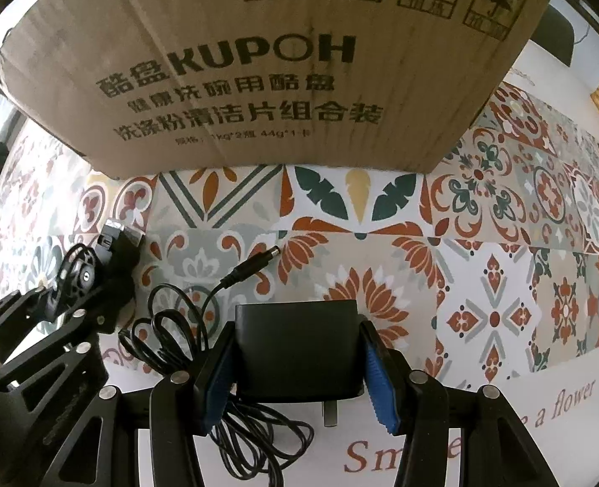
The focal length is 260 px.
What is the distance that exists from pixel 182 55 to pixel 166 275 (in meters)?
0.12

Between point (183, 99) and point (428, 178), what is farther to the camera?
point (428, 178)

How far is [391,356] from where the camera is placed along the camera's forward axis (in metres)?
0.08

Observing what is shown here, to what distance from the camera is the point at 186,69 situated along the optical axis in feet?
0.25

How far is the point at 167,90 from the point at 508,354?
0.24m

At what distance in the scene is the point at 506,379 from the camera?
112 mm

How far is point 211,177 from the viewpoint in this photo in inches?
6.25

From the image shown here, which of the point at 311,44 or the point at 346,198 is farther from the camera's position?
the point at 346,198

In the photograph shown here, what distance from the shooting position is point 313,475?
10.7cm

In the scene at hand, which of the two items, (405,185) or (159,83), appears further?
(405,185)

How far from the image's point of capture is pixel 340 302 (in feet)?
0.34

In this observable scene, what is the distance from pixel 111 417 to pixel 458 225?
19.1 cm

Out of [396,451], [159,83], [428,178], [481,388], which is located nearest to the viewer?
[481,388]

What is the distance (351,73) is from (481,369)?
0.17 meters

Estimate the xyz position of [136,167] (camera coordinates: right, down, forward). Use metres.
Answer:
(-0.113, -0.055, 0.149)

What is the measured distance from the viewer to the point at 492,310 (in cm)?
12.6

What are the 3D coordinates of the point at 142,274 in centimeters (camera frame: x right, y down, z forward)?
(-10.1, 1.8, 14.5)

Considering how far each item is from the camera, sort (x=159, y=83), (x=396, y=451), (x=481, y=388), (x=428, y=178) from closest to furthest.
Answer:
(x=481, y=388) → (x=159, y=83) → (x=396, y=451) → (x=428, y=178)

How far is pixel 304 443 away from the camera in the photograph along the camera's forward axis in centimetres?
10.8

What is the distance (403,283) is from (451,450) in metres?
0.12

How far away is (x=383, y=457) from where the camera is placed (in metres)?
0.11

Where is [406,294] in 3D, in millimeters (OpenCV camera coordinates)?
(59, 27, 133)

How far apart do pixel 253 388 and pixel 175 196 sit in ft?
0.42
